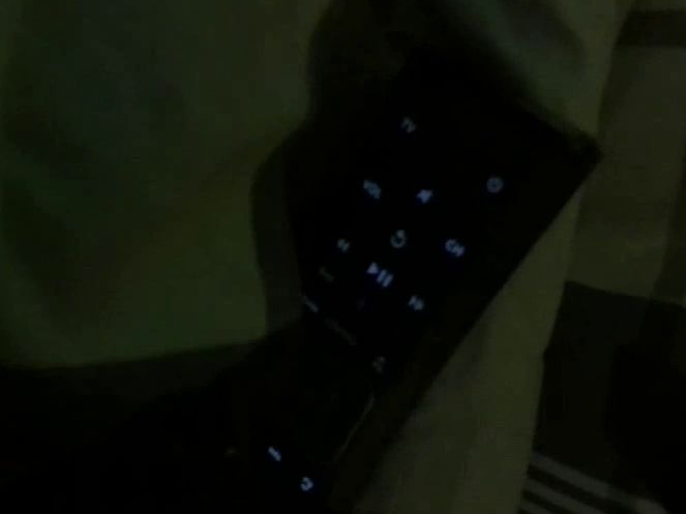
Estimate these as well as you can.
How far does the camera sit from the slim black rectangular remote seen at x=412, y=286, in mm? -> Approx. 214 mm
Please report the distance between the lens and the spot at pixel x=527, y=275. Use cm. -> Approx. 21.8 cm
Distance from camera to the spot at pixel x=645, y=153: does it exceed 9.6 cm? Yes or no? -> Yes
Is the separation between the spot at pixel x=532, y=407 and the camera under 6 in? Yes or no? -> No
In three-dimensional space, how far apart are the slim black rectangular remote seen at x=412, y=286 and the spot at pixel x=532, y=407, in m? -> Approx. 0.062 m
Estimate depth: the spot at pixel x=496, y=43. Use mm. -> Approx. 198 mm
